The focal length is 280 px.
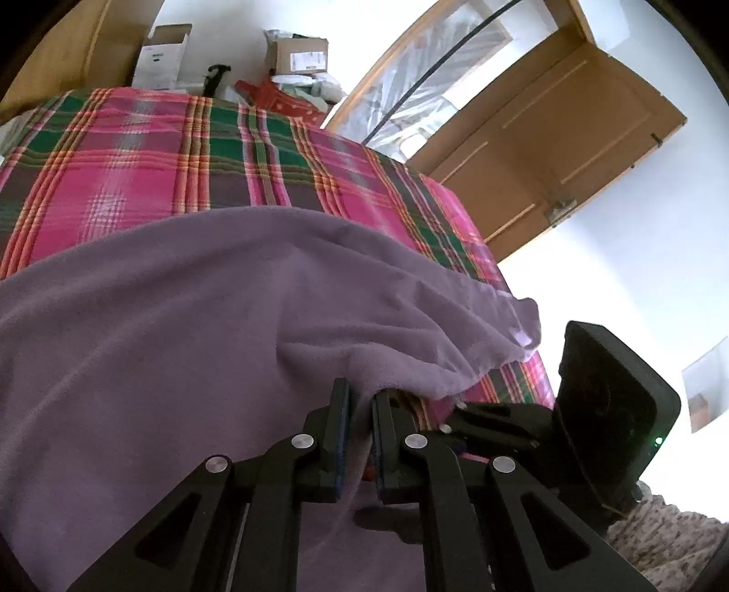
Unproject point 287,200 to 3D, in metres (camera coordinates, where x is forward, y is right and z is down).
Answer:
(0.236, -0.069, -0.103)

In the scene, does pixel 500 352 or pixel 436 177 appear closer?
pixel 500 352

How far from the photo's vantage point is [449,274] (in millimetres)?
328

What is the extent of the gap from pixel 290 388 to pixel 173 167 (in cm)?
20.5

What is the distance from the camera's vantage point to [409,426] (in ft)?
0.304

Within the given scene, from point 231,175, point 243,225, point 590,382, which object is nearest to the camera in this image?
point 590,382

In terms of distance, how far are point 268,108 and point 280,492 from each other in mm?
1073

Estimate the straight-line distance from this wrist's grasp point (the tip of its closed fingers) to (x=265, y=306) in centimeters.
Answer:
7.8

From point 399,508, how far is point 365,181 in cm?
35.6

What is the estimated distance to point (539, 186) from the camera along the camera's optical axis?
3.665ft

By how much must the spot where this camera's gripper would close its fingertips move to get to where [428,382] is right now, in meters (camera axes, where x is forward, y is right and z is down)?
(0.058, 0.046, 0.014)

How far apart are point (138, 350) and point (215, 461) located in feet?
0.254

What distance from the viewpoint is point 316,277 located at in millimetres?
206

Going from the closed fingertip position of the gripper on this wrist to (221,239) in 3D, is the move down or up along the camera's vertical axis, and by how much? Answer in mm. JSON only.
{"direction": "up", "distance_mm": 82}

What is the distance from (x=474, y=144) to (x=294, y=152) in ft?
5.240

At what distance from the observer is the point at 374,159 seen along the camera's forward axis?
15.77 inches

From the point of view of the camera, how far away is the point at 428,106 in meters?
1.436

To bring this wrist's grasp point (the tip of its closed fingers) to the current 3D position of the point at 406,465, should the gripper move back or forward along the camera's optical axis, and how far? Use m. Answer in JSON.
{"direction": "back", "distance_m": 0.056}

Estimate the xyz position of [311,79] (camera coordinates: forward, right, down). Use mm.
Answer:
(729, -182, -828)

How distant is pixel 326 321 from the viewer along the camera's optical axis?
0.190 metres

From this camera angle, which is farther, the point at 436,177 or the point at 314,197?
the point at 436,177

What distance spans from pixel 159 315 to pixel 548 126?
173.9 centimetres

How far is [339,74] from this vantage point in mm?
881

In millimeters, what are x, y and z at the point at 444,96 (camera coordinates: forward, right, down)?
(1373, 532, -1413)

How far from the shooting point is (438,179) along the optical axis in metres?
1.626

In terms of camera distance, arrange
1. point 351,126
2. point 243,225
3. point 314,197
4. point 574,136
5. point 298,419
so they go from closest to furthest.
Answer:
point 298,419 < point 243,225 < point 314,197 < point 574,136 < point 351,126
